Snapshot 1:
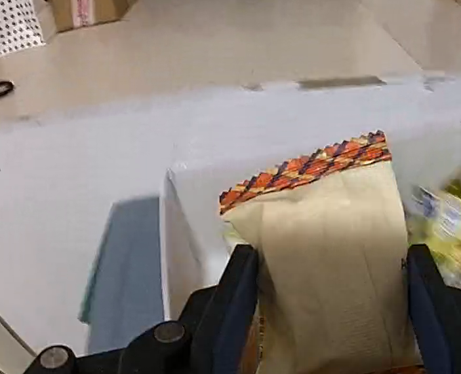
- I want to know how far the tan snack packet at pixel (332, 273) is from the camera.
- 112 millimeters.
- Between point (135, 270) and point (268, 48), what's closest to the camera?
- Point (135, 270).
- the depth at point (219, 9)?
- 615 millimeters.
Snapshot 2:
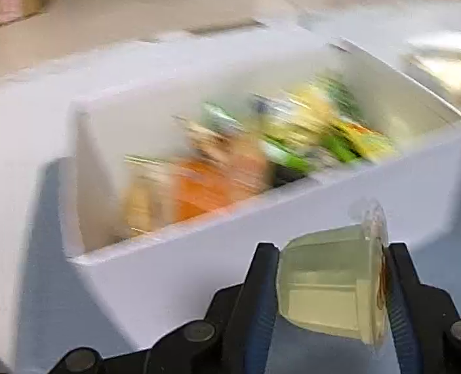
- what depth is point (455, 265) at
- 294 millimeters.
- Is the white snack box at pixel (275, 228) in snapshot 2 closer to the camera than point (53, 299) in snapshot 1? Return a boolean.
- True
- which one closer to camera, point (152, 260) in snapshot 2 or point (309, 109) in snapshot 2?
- Point (152, 260) in snapshot 2.
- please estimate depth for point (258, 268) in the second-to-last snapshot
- 118 millimeters.
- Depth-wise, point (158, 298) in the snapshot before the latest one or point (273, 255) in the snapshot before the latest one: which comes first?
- Point (273, 255) in the snapshot before the latest one.
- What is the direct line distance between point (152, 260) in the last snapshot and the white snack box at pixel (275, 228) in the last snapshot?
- 74 millimeters.
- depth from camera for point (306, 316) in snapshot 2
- 112 millimeters.
